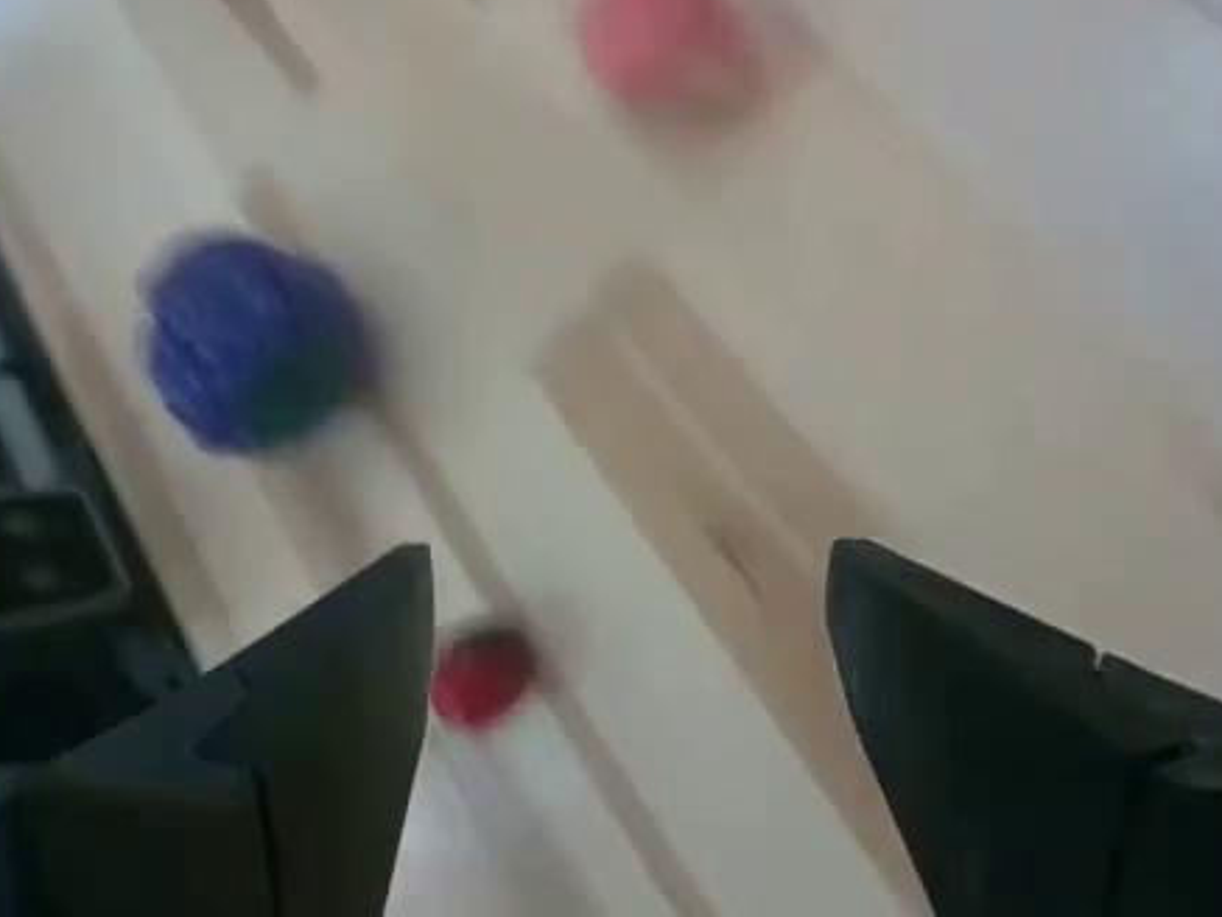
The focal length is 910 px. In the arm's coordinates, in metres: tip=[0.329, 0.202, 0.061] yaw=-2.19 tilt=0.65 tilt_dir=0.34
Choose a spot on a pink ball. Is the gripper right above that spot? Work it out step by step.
Pink ball: pixel (664, 34)
Going straight down, the gripper lands at: (812, 515)
Error right in the image ≈ -0.021 m
Error up in the image ≈ 0.090 m
Image right, in the arm's axes = (cos(yaw), sin(yaw)) = (cos(-2.19), sin(-2.19)) = (-0.580, -0.814)
Image up, in the arm's axes = (-sin(yaw), cos(yaw)) = (0.814, -0.580)
Move = error right × image right + error up × image up = -0.021 × (-0.580, -0.814) + 0.090 × (0.814, -0.580) = (0.085, -0.035) m
Goal = tip + move = (0.329, 0.202) + (0.085, -0.035) = (0.414, 0.167) m
Length of the move = √(0.085² + (-0.035)²) = 0.092 m
Lined up (within 0.02 m)? 0.092 ≥ 0.02, so no
